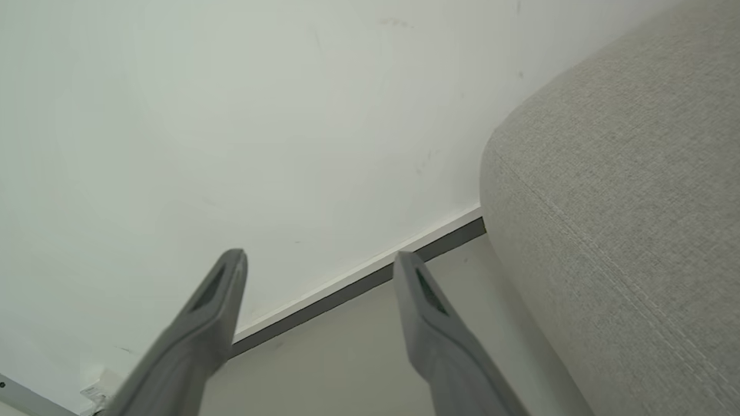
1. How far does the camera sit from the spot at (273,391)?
Its depth is about 756 millimeters.
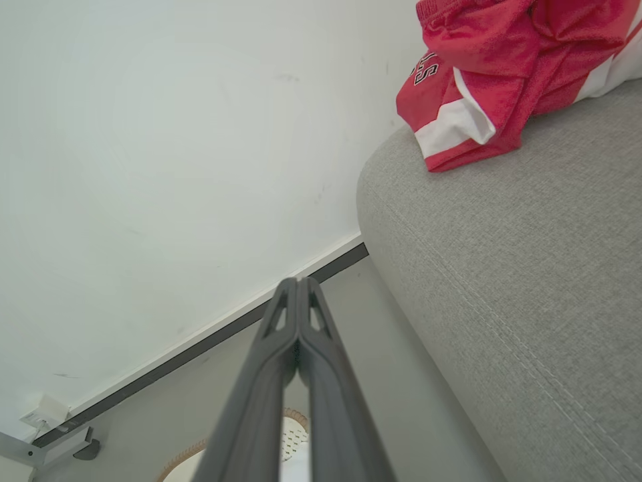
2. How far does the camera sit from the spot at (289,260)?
Its depth is about 784 millimeters.
